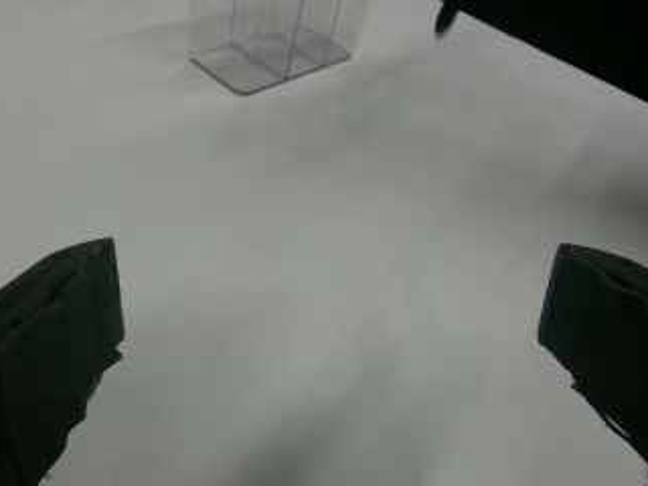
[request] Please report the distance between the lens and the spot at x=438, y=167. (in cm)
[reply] The spot at x=438, y=167 is at a depth of 29.2cm.
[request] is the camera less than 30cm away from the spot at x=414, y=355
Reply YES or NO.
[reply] YES
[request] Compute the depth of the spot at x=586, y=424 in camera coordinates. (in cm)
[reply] The camera is separated from the spot at x=586, y=424 by 19.3cm.
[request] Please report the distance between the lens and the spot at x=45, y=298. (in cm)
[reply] Looking through the camera, the spot at x=45, y=298 is about 6.5cm away.
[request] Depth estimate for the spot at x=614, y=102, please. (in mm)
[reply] The spot at x=614, y=102 is at a depth of 426mm.
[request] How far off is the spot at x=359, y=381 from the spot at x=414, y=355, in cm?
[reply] Measured point to point, the spot at x=414, y=355 and the spot at x=359, y=381 are 3.0cm apart.
